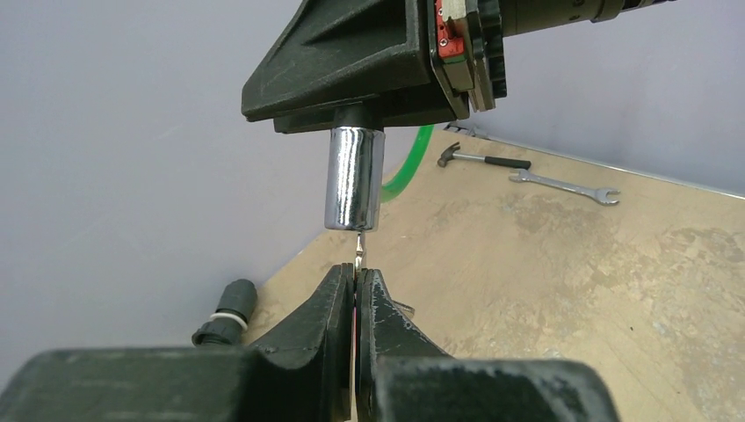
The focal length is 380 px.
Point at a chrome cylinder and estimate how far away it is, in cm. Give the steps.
Location: (358, 142)
Opposite edges: (350, 230), (358, 127)
Size in the image = sqrt((358 - 350)^2 + (230 - 127)^2) = 103 px
Physical size ≈ 3.8 cm
Depth = focal length * physical size / size in the image = 380 * 3.8 / 103 = 14.0 cm
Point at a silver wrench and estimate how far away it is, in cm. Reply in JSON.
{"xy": [524, 176], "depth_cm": 64.9}
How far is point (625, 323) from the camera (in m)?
0.433
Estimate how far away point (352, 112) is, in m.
0.145
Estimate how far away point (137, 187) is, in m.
0.468
